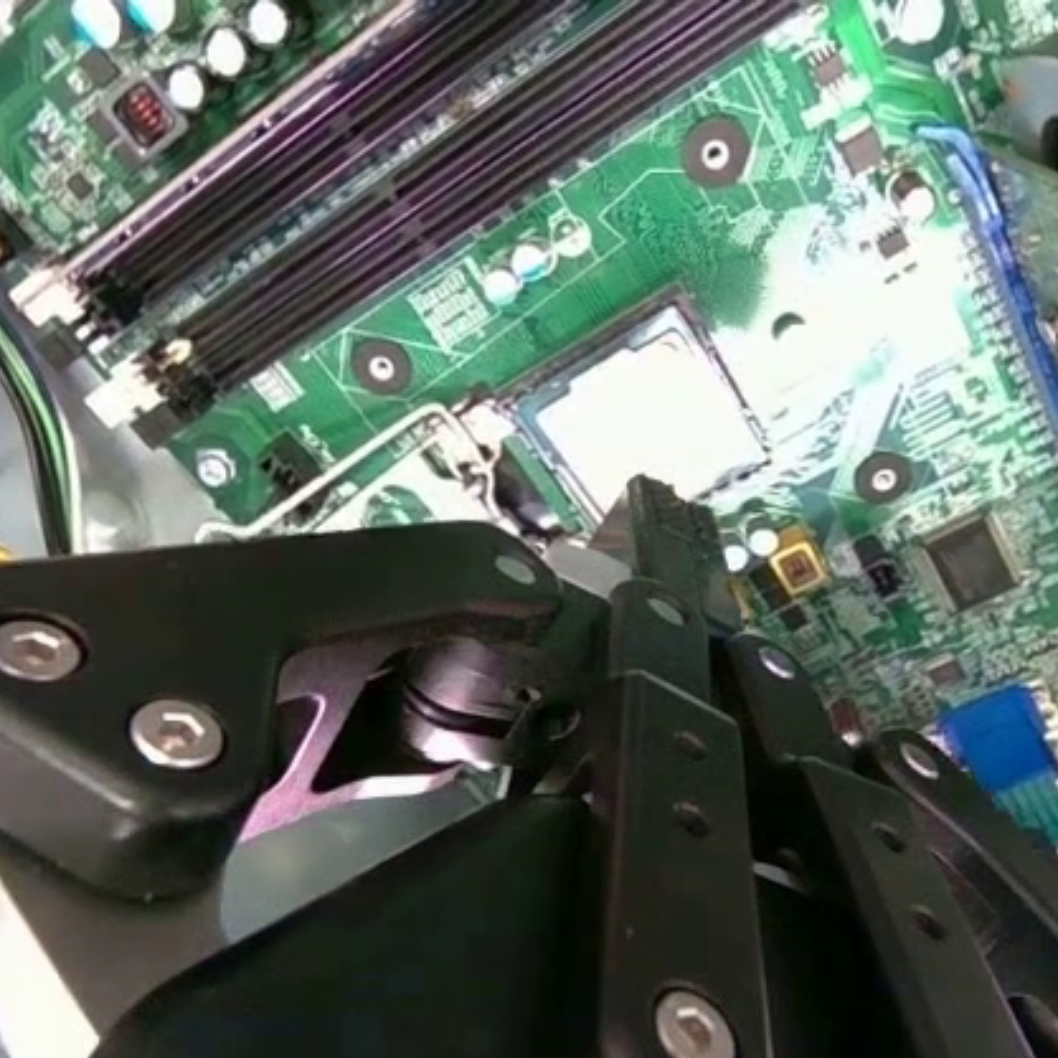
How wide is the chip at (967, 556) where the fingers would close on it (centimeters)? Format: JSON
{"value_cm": 1.5}

